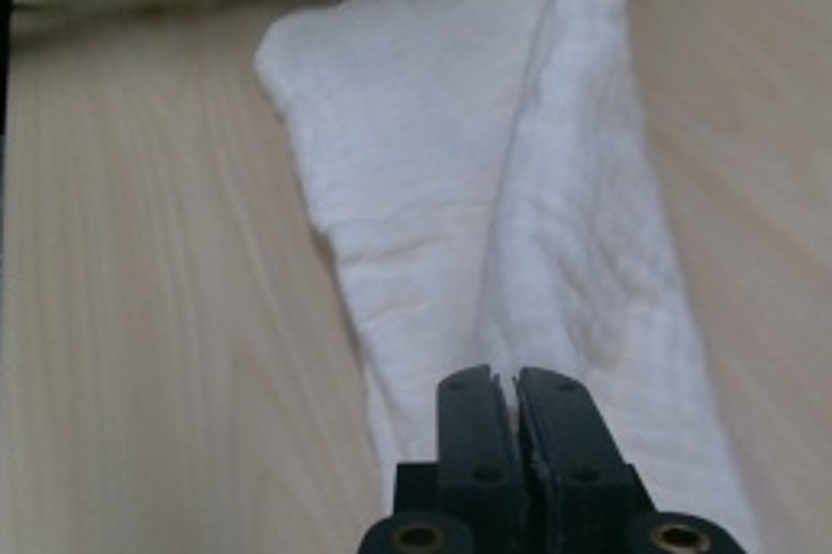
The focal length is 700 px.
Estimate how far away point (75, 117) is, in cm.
28.5
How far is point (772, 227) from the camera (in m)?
0.192
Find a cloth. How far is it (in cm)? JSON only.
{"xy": [456, 101], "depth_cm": 24.7}
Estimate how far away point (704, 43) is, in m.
0.245
